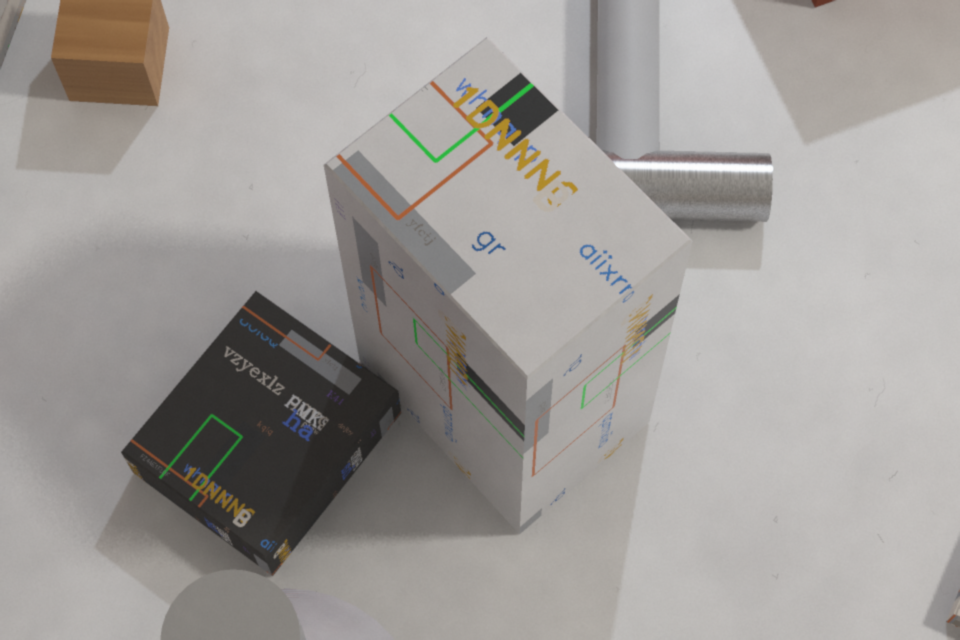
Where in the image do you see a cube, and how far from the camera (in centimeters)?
(111, 50), 77.6 centimeters

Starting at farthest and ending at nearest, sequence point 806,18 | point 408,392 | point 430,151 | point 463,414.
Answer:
1. point 806,18
2. point 408,392
3. point 463,414
4. point 430,151

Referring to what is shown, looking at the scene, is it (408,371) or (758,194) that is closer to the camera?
(408,371)

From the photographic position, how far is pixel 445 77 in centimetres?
61.3

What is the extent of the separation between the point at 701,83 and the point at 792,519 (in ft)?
0.610

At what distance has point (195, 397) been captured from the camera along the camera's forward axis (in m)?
0.733

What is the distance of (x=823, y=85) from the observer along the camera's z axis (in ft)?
2.655

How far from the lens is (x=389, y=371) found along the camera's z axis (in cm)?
73.4

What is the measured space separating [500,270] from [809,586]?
21.7cm

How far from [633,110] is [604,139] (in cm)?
1.6

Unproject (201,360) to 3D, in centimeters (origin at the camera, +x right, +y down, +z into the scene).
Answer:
(-10.4, 1.5, 73.8)

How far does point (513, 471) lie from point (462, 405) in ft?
0.095

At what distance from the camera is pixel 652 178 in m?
0.766

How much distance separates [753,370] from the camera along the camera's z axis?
30.12 inches

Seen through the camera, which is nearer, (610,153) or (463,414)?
(463,414)

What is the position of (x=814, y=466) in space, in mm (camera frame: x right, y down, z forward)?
(127, 56, 751)

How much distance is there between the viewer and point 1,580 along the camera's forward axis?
73.7cm

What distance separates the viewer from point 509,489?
70.2 centimetres
